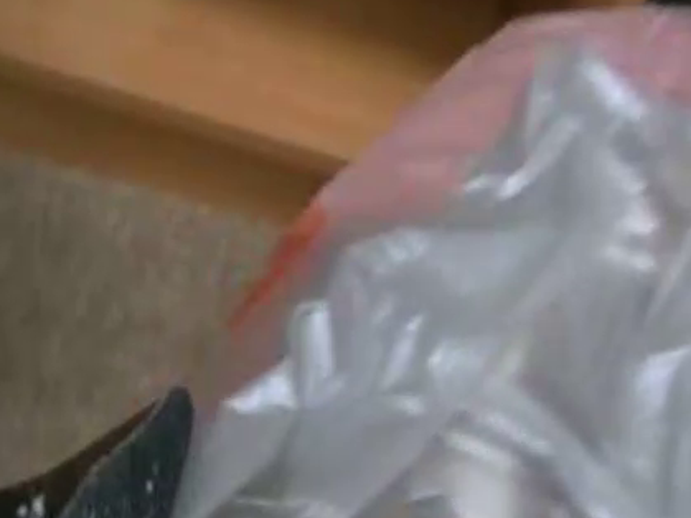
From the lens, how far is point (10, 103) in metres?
0.47

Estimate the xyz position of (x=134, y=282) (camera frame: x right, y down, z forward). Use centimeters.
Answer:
(-11.7, 1.1, 47.2)

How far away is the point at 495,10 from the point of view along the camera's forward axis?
22.51 inches

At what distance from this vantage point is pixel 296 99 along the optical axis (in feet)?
1.58

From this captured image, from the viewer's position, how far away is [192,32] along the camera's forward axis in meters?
0.48

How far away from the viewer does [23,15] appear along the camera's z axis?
1.497ft

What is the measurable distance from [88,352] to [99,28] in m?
0.13

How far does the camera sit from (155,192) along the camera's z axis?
0.50 m

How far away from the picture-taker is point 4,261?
18.02 inches

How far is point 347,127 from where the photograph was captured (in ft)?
1.58

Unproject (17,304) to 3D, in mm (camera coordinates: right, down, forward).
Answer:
(-173, 19, 449)

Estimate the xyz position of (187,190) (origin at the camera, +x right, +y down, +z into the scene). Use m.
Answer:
(-0.093, -0.030, 0.498)

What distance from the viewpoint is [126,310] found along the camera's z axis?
0.46m
